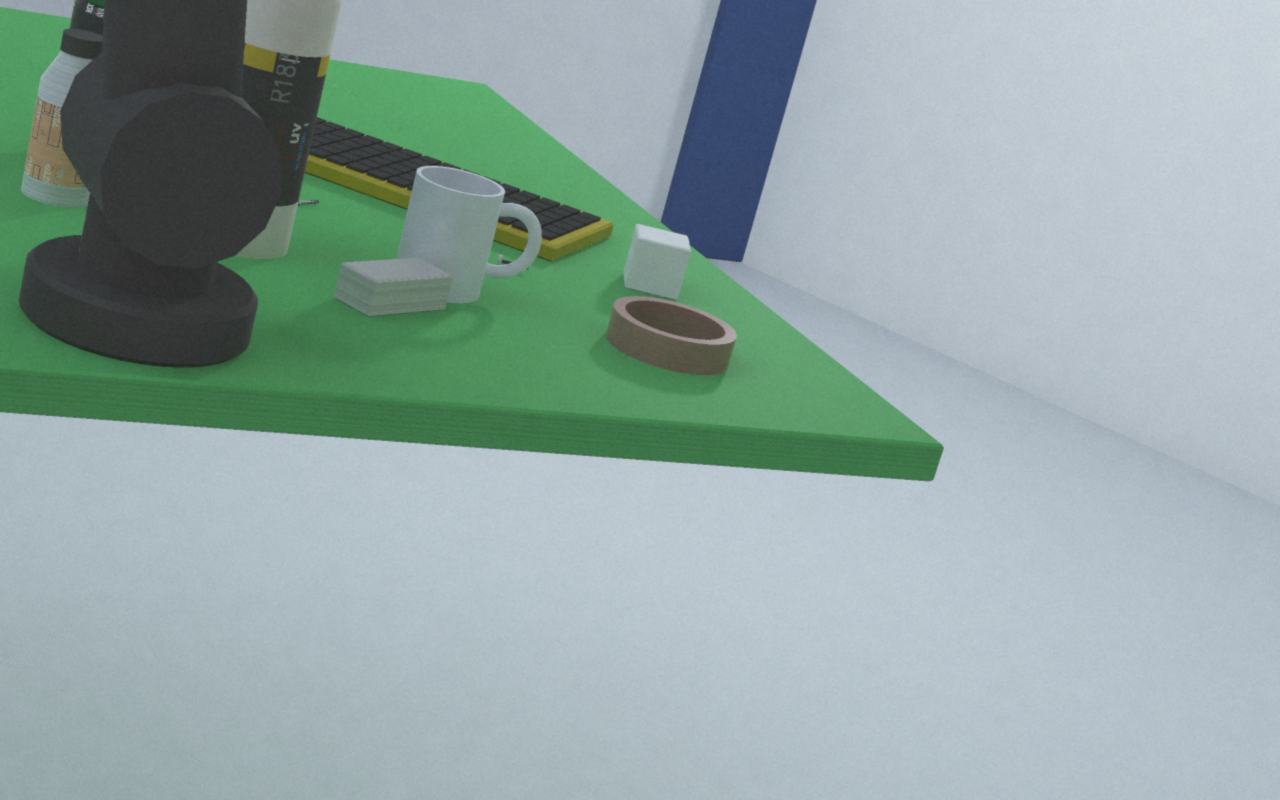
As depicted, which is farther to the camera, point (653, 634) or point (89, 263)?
point (653, 634)

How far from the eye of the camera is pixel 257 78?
5.154 feet

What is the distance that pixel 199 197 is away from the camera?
53.09 inches

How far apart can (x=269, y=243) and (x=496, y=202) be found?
0.164m

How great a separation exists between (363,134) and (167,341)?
64.0 centimetres

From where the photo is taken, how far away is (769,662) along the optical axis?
121.44 inches

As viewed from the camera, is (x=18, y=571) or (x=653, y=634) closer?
(x=18, y=571)

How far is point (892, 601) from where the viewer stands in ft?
11.173

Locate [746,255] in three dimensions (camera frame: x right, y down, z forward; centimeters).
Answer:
(23.6, -32.0, 504.0)

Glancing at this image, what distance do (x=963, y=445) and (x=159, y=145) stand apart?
9.948 feet

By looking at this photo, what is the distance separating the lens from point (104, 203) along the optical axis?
1.326 m

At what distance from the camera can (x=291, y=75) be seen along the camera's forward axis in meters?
1.575

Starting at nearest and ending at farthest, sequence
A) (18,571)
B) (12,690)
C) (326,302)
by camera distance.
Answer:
(326,302), (12,690), (18,571)

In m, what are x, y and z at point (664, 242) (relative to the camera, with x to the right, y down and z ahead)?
(0.019, -0.124, 1.785)

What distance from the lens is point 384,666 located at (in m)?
2.780

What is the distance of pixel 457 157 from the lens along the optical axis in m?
2.051

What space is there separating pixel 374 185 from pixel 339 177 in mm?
32
